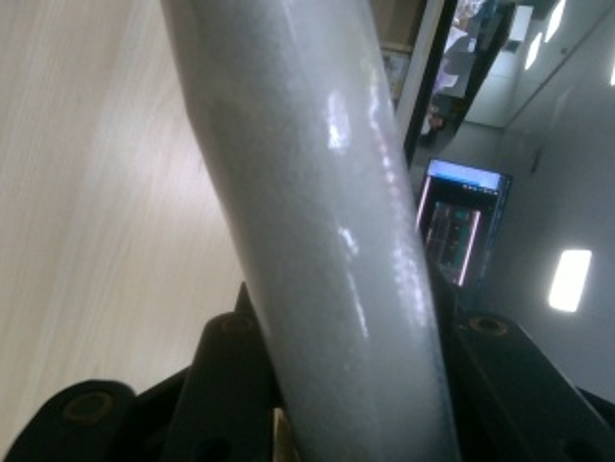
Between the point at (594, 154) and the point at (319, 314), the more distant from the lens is the point at (594, 154).
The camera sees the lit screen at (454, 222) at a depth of 3459mm.
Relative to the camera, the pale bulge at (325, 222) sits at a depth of 60mm.
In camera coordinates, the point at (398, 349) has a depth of 63mm.
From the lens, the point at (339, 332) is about 62mm away.
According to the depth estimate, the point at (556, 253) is 3000mm from the camera.
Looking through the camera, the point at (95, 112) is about 232mm away.
